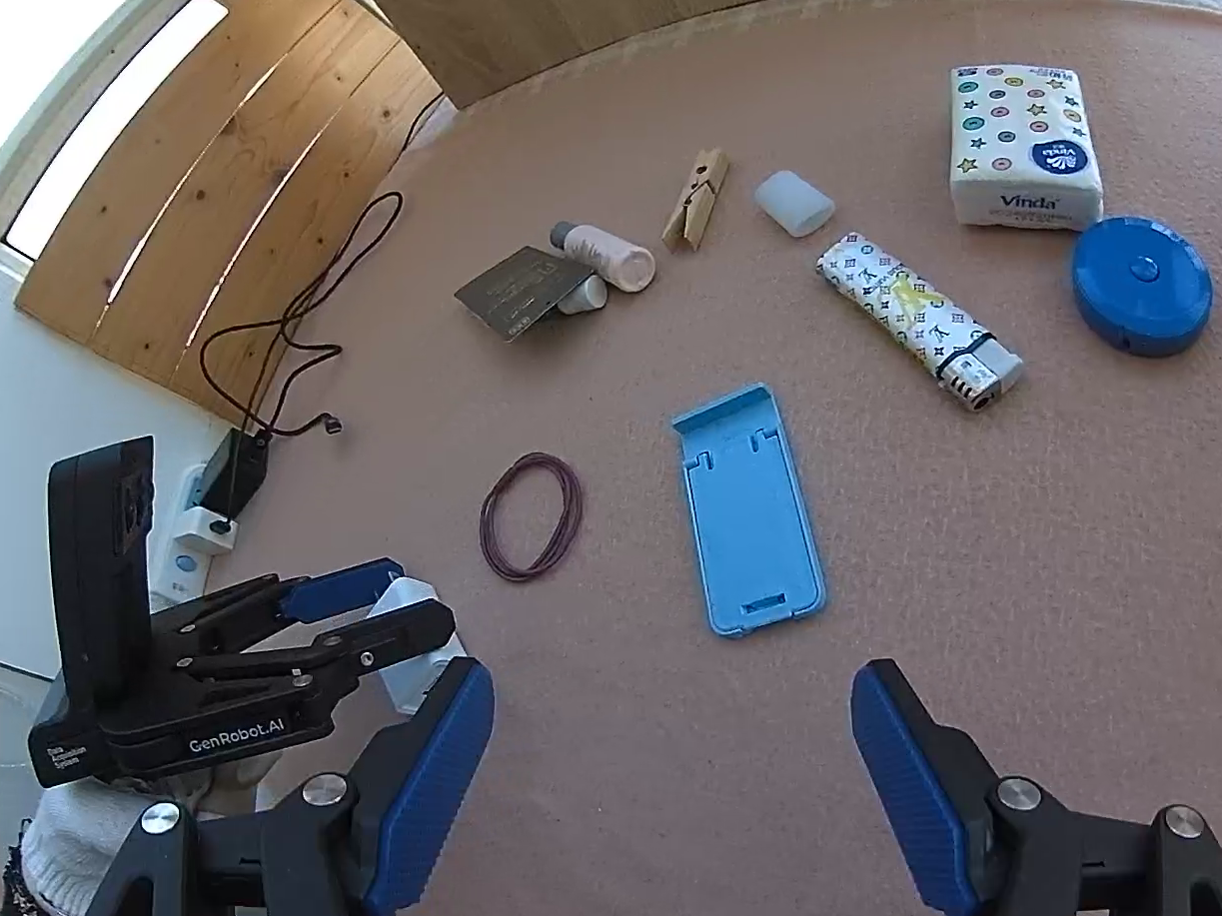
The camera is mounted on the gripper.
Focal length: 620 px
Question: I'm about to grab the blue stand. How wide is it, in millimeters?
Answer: 38 mm

